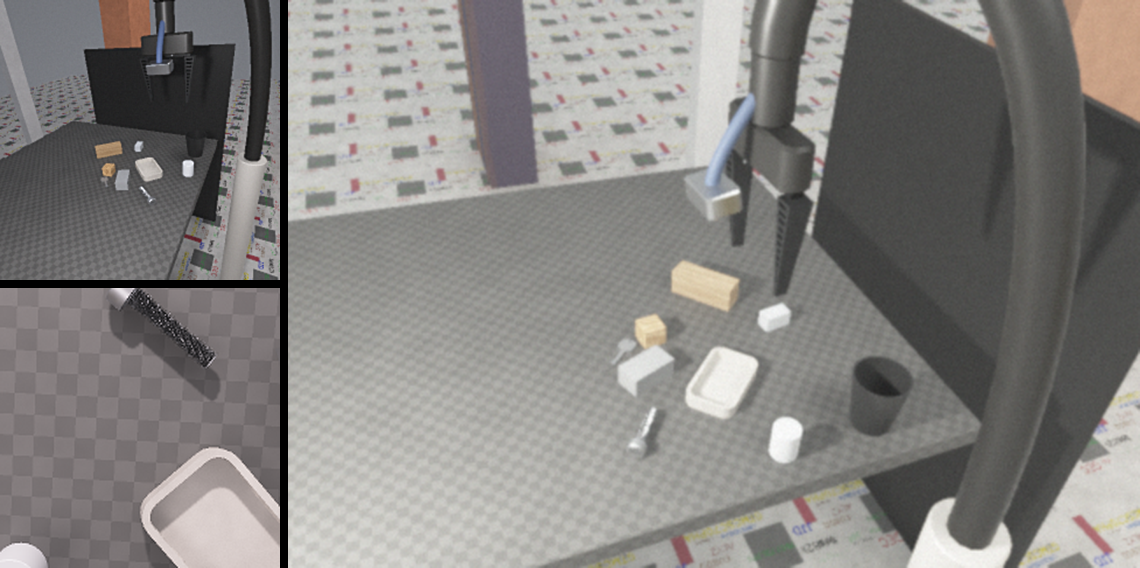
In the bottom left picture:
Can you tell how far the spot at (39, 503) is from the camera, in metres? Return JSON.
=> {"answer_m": 0.338}
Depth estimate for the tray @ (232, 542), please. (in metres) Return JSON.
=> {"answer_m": 0.344}
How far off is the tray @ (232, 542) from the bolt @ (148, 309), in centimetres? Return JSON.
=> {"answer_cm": 14.8}
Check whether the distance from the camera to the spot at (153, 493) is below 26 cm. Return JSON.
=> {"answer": false}
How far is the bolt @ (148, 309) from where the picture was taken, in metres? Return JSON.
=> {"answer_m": 0.326}
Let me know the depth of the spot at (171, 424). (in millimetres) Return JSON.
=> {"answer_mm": 343}
